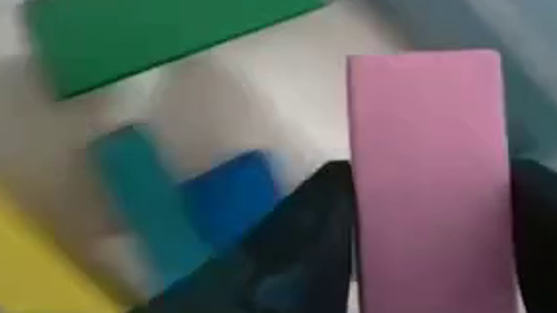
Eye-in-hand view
Query: checking depth order, the point at <509, 177> or the point at <194, 292> nearer the camera?
[A] the point at <509, 177>
[B] the point at <194, 292>
Result: B
Query: Does the gap between the lens and the pink bar @ <427, 233> exceed 6 cm?
[A] Yes
[B] No
Result: A
Query: Need to know the nearer one: the point at <307, 231> or the point at <169, 237>.
[A] the point at <307, 231>
[B] the point at <169, 237>
Result: A
Query: For the log: distance between the point at <169, 237> and the pink bar @ <427, 233>?
[A] 7.8 cm
[B] 17.1 cm
Result: A
Query: Is the point at <237, 44> less than 50 cm out from the lens?
[A] No
[B] Yes
Result: B
Query: Please estimate how far the point at <260, 249> lies from the point at <194, 292>.
[A] 11.4 cm
[B] 1.1 cm
[C] 5.2 cm
[D] 2.4 cm
Result: B
Query: Estimate the distance from the camera to the point at <245, 149>.
[A] 53.6 cm
[B] 18.7 cm
[C] 31.7 cm
[D] 90.5 cm
Result: B
Query: Tell me how far into the scene the point at <260, 249> sits, measured from the camera.
[A] 3.7 cm
[B] 1.8 cm
[C] 0.9 cm
[D] 7.6 cm
Result: D
